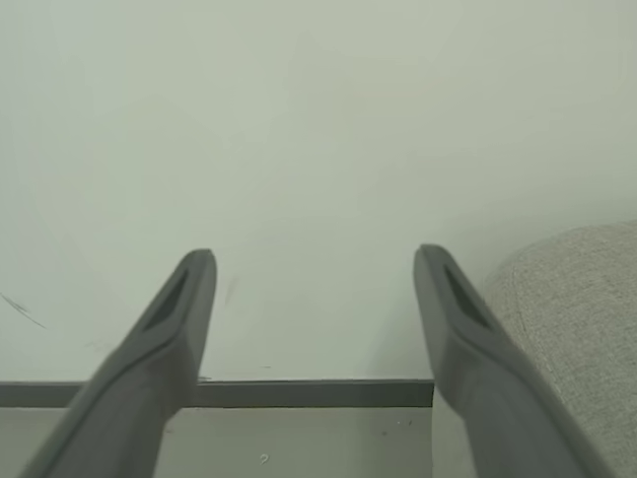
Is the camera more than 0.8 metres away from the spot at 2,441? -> no
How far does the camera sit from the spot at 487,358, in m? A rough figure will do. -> 0.08 metres
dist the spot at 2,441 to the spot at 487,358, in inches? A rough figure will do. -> 28 inches
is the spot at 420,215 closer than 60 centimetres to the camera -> yes
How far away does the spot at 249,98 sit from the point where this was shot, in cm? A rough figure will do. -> 39 centimetres
